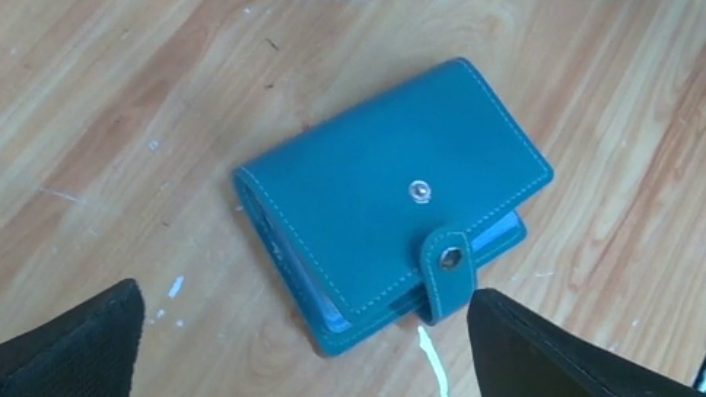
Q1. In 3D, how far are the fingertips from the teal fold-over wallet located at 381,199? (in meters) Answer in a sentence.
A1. The teal fold-over wallet located at 381,199 sits 0.087 meters from the gripper's fingertips.

